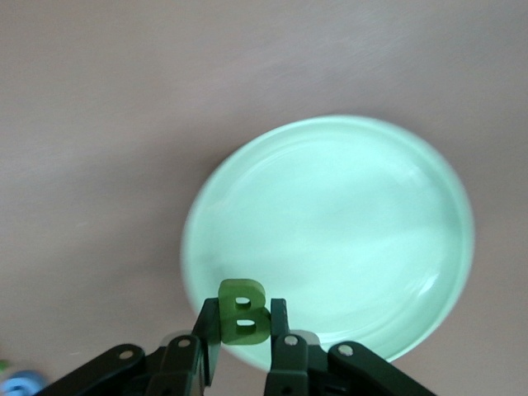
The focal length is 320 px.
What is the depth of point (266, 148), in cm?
21.3
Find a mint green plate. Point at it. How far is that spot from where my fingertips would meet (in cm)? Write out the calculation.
Where the fingertips would meet: pixel (244, 315), depth ~ 16.4 cm
Mint green plate: pixel (341, 212), depth ~ 23.5 cm
Forward = object depth - fingertip depth = 23.5 - 16.4 = 7.1 cm
Right of the fingertips ~ 6.7 cm
Down from the fingertips ~ -5.0 cm
Total distance = sqrt(forward**2 + right**2 + down**2) = sqrt(7.1**2 + 6.7**2 + (-5.0)**2) = 11.0 cm
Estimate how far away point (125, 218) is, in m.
0.239
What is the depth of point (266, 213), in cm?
23.5
